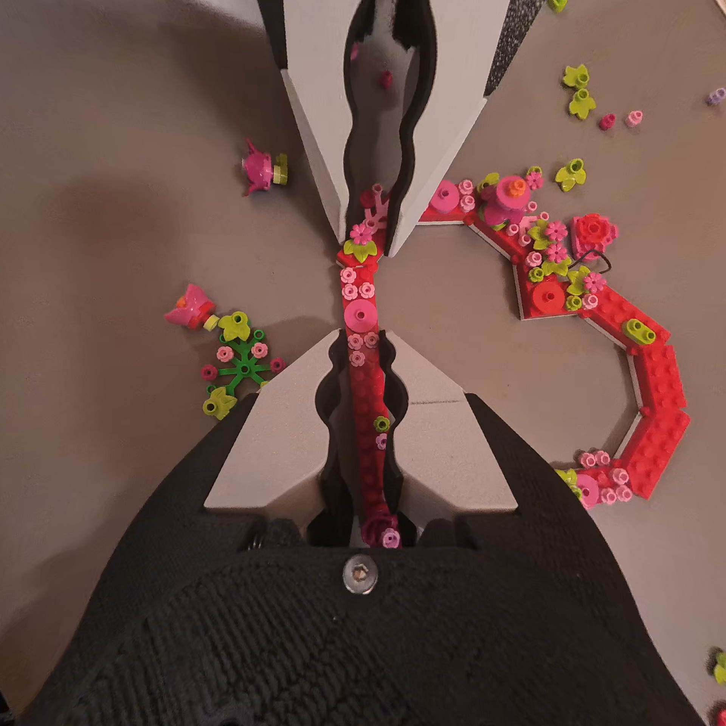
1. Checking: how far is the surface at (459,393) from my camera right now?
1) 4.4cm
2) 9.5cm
2
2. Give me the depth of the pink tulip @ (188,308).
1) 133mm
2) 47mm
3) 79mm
1
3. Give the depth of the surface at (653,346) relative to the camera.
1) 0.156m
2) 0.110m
1
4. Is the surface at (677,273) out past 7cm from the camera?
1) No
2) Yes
2
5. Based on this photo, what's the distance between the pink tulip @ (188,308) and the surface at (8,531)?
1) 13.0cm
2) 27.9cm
1
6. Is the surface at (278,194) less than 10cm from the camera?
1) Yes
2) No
2
